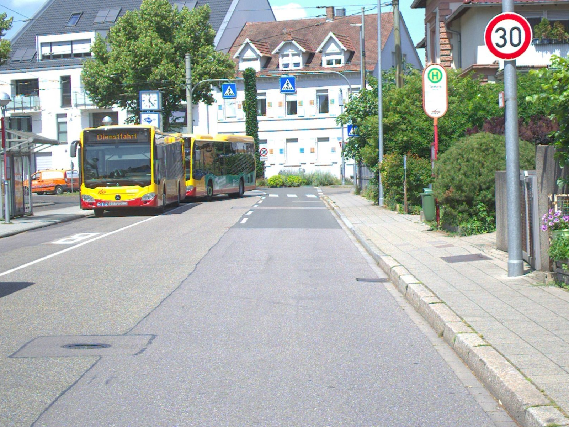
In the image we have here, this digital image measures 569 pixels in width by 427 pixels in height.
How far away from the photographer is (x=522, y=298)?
44.7 feet

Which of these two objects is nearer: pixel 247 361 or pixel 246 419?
pixel 246 419

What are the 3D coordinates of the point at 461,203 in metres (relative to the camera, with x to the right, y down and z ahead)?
(3.54, -0.21, 24.39)

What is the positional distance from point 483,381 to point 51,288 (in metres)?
8.74

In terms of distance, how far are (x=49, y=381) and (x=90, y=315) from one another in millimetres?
4365

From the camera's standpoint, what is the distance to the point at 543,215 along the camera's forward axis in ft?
50.8

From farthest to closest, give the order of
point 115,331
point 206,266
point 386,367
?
point 206,266 > point 115,331 > point 386,367

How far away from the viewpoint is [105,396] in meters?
8.68

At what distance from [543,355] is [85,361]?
12.4ft

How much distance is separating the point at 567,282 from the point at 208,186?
4023 centimetres

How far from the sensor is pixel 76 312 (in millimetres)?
13852

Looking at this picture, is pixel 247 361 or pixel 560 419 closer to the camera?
pixel 560 419

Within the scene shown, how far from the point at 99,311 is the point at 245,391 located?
17.8ft

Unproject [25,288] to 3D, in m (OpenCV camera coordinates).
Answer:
(-3.53, 1.01, 16.69)

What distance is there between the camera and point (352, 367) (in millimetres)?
9851

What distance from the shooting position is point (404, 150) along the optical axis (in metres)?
38.8

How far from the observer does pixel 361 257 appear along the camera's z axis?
22450mm

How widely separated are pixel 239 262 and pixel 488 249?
13.9 feet

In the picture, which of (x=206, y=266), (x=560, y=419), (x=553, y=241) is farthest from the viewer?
(x=206, y=266)

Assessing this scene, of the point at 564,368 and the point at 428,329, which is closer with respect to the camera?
the point at 564,368

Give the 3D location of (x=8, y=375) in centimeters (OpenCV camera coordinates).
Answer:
(-216, 126, 958)

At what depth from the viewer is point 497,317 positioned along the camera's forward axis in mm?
12011

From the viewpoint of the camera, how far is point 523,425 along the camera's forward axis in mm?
7756
